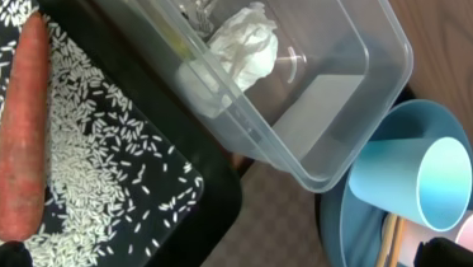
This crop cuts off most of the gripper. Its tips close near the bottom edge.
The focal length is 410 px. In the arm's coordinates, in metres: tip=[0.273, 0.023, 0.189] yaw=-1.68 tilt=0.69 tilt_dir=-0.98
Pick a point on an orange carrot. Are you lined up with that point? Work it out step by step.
Orange carrot: pixel (18, 196)
Spot straight below the gripper: (56, 158)
Error right in the image ≈ -0.024 m
Error up in the image ≈ -0.016 m
Image right, in the arm's axes = (cos(yaw), sin(yaw)) = (cos(-1.68), sin(-1.68)) = (-0.109, -0.994)
Image up, in the arm's axes = (-sin(yaw), cos(yaw)) = (0.994, -0.109)
Move = error right × image right + error up × image up = -0.024 × (-0.109, -0.994) + (-0.016) × (0.994, -0.109) = (-0.013, 0.026) m
Target = tip + move = (0.273, 0.023) + (-0.013, 0.026) = (0.260, 0.049) m
Distance to move = √((-0.013)² + 0.026²) = 0.029 m
Lined up (within 0.02 m)? 0.029 ≥ 0.02, so no
